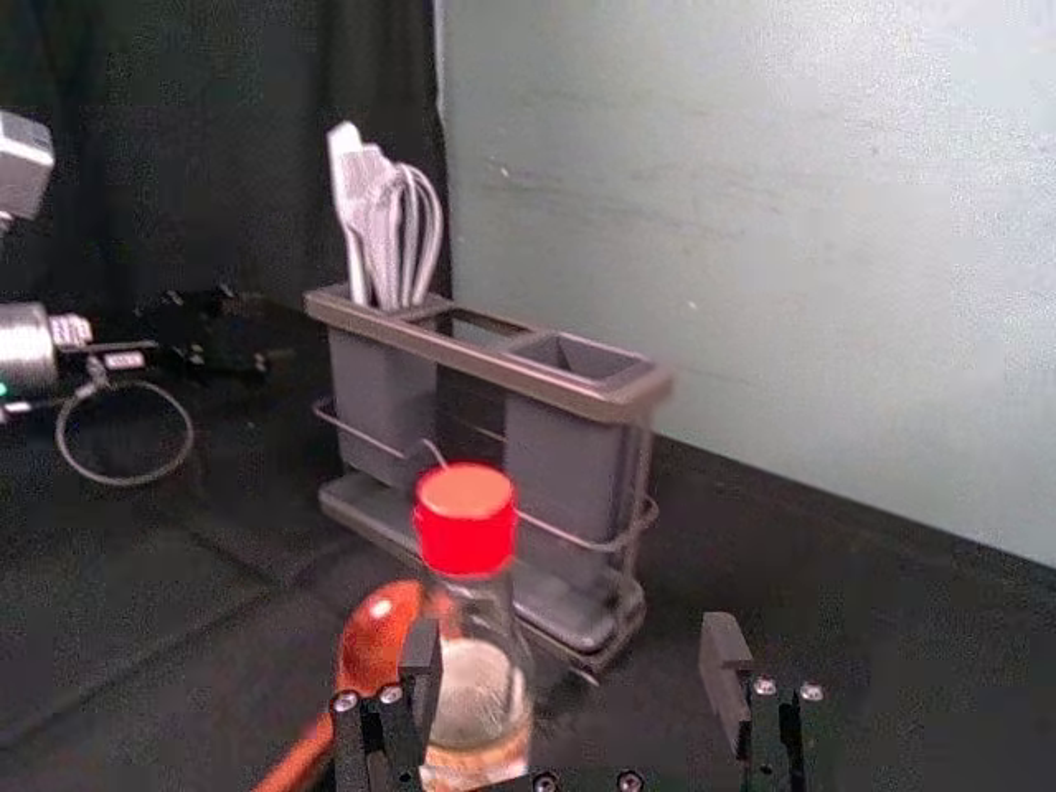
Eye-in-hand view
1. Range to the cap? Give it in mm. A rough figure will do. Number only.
190
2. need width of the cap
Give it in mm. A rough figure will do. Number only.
30
